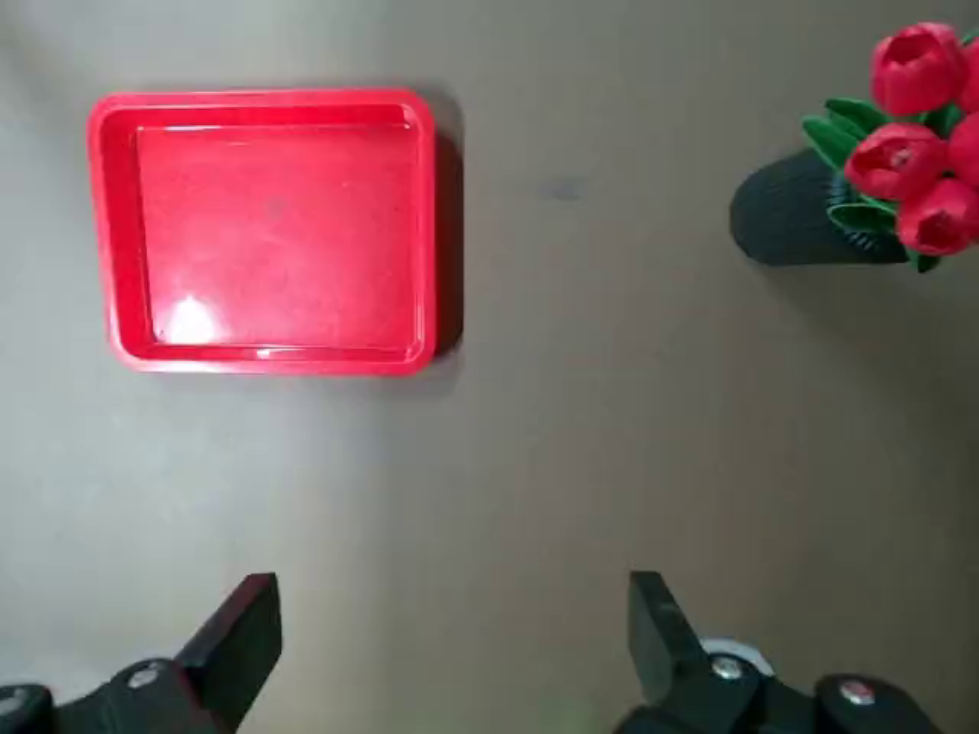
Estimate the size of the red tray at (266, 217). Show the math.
Physical size ≈ 32.6 cm
Edge pixels: (100, 232), (433, 232)
Size in pixels = 433 − 100 = 333 px
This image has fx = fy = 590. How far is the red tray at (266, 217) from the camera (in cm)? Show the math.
Distance = focal length × physical size / size in pixels = 590 × 32.6 / 333 = 57.8 cm
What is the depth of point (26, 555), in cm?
66.6
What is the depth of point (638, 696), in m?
0.646
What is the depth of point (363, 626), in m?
0.654
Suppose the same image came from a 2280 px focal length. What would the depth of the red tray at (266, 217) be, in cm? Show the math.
Distance = focal length × physical size / size in pixels = 2280 × 32.6 / 333 = 223.2 cm
